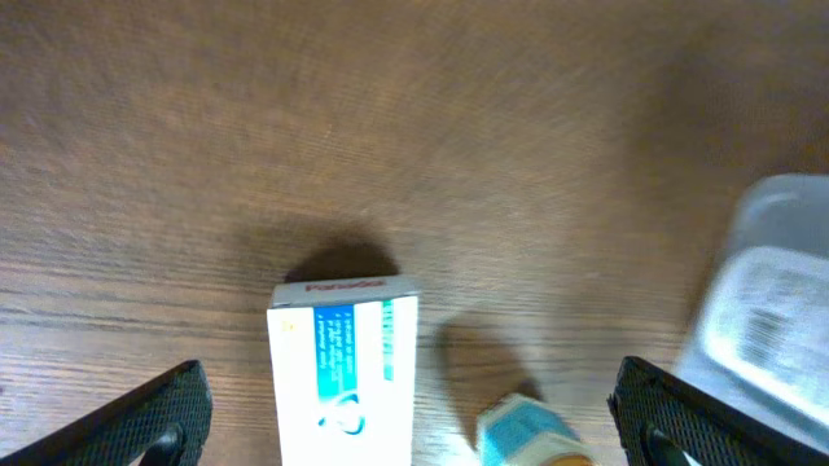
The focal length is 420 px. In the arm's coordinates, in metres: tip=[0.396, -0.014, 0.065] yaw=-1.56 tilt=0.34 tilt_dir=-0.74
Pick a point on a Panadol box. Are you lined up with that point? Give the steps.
Panadol box: pixel (341, 321)
Where the gripper would land: (378, 296)
Error right in the image ≈ -0.013 m
Error up in the image ≈ -0.008 m
Image right, in the arm's axes = (cos(yaw), sin(yaw)) = (cos(-1.56), sin(-1.56)) = (0.011, -1.000)
Image up, in the arm's axes = (-sin(yaw), cos(yaw)) = (1.000, 0.011)
Move = error right × image right + error up × image up = -0.013 × (0.011, -1.000) + (-0.008) × (1.000, 0.011) = (-0.008, 0.013) m
New position = tip + move = (0.396, -0.014) + (-0.008, 0.013) = (0.388, -0.001) m
Length of the move = √((-0.008)² + 0.013²) = 0.015 m
Lined up (within 0.02 m)? 0.015 < 0.02, so yes
